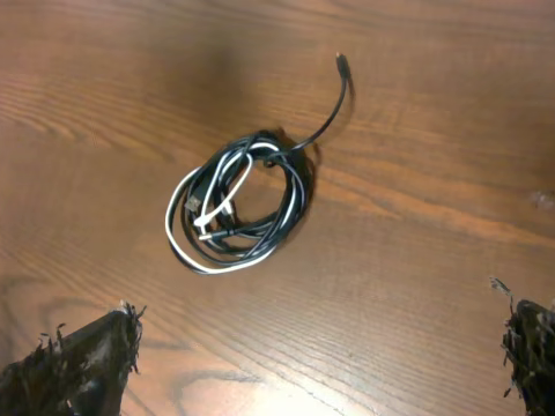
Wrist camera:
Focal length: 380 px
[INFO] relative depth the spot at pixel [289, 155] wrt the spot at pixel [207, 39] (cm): -10.8
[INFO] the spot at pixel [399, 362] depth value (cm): 30.7
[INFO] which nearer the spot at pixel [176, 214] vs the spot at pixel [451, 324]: spot at pixel [451, 324]
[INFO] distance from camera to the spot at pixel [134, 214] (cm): 45.9
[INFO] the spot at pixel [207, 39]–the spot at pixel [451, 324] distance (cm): 43.1
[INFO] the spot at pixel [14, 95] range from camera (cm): 61.4
